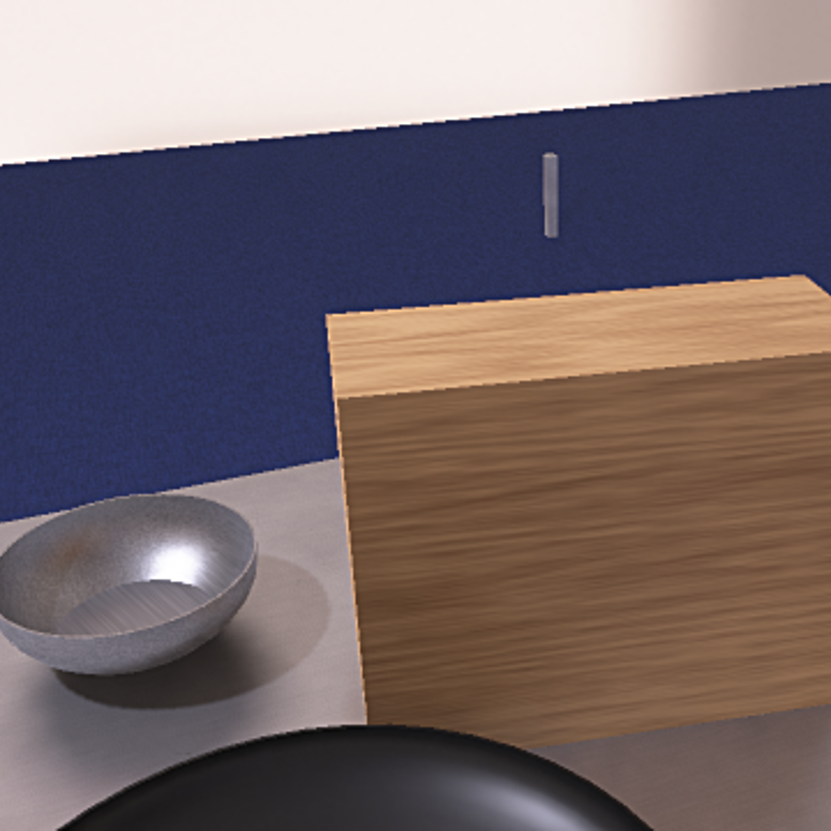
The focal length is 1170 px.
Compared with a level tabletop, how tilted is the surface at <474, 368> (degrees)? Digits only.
0
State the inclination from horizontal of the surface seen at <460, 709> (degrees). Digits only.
90
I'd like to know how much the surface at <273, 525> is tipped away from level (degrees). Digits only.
0
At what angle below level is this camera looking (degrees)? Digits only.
26
